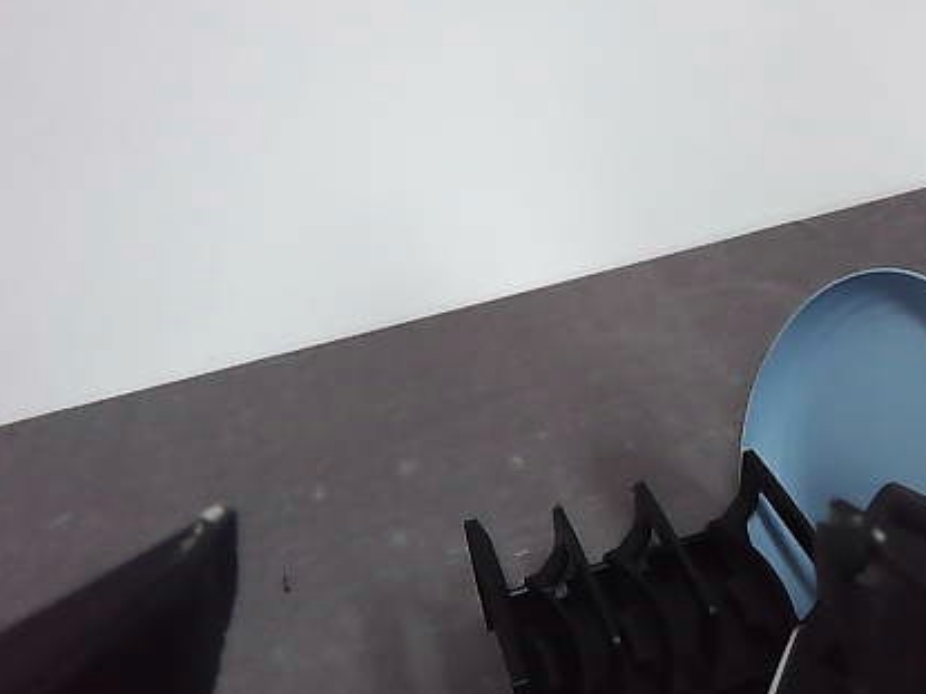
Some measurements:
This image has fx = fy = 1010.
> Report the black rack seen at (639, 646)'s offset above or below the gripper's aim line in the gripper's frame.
27.9 centimeters down.
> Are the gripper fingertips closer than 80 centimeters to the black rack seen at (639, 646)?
Yep.
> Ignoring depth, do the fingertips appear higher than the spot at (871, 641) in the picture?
Yep.
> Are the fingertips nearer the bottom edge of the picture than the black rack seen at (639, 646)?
Nope.
